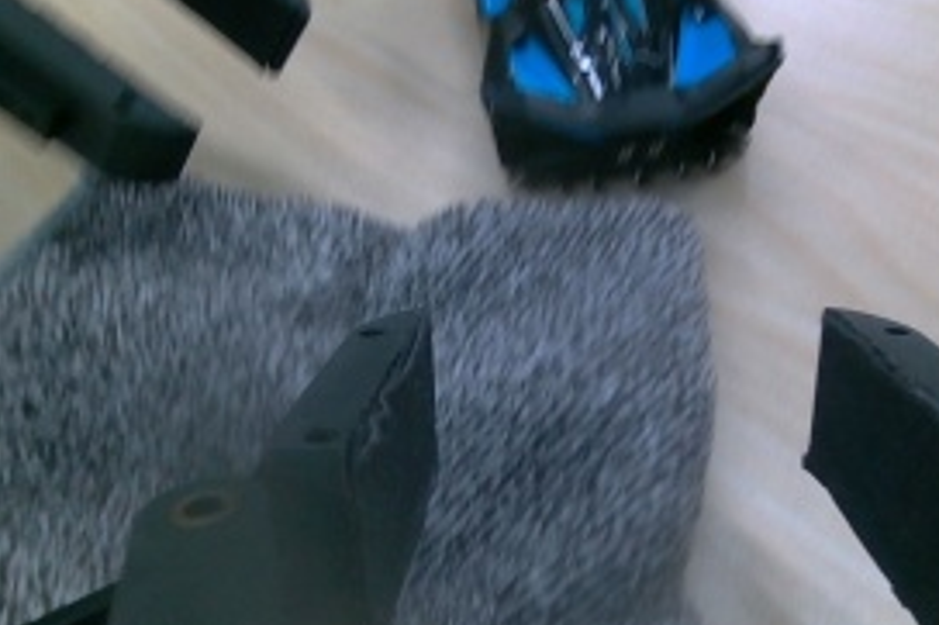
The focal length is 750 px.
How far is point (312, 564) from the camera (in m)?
0.067
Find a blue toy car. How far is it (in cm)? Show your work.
Pixel: (626, 70)
Edges: (487, 46), (742, 34)
Apparent size = sqrt((742 - 487)**2 + (46 - 34)**2) = 255 px
Physical size ~ 6.2 cm
Distance = focal length * physical size / apparent size = 750 * 6.2 / 255 = 18.2 cm
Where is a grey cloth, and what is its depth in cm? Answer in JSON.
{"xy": [157, 322], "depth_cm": 16.0}
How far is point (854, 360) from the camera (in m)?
0.089
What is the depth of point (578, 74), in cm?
17.7
